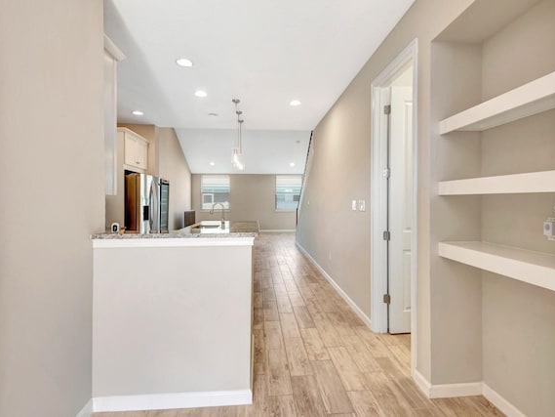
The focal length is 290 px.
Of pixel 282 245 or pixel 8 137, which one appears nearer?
pixel 8 137

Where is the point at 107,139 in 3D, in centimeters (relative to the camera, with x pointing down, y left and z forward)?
(-50, 122, 207)

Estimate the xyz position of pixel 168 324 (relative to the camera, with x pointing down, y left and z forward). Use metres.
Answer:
(0.71, 0.67, 1.75)

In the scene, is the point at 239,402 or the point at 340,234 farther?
the point at 340,234

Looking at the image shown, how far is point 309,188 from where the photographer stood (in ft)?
20.3

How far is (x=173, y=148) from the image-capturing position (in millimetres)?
7307

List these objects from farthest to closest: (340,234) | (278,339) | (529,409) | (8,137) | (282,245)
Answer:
(282,245) > (340,234) > (278,339) > (529,409) > (8,137)

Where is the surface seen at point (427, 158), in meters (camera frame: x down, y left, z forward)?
(-0.32, -0.96, 1.84)

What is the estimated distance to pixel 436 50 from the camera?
179 centimetres

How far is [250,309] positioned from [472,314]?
4.66 feet

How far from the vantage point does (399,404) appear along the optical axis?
5.81ft

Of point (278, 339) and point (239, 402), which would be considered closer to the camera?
point (239, 402)

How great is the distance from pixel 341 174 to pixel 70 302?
3186 millimetres

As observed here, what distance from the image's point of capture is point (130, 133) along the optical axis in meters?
4.38

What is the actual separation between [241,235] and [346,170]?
226 cm

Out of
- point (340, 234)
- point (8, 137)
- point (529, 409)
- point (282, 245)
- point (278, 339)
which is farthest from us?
point (282, 245)

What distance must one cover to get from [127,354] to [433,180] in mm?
2171

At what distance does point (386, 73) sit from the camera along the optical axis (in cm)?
241

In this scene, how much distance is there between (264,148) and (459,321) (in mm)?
7344

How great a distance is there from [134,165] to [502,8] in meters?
4.61

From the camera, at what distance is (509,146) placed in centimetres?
162

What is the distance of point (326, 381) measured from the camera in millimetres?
2005

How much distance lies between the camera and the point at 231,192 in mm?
10590
